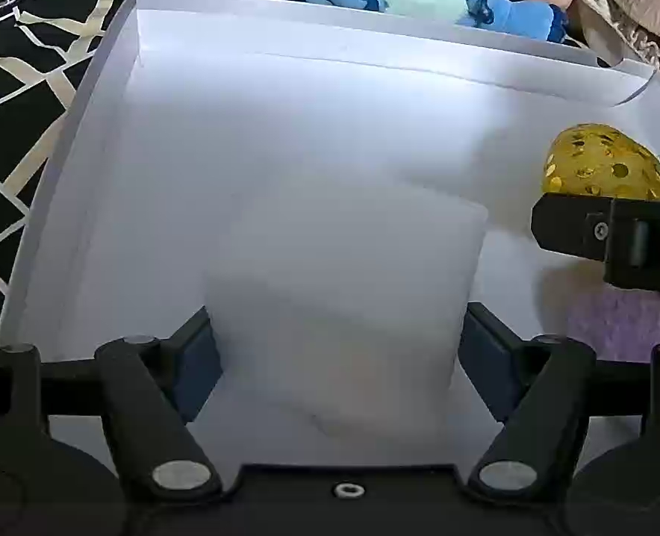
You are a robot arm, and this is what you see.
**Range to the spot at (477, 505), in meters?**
0.059

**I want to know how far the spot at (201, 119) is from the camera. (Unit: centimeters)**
22.5

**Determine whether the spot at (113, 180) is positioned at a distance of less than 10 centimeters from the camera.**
No

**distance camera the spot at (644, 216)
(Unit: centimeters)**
9.7

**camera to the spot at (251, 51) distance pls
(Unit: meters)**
0.248

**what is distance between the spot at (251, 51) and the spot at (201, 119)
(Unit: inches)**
1.9

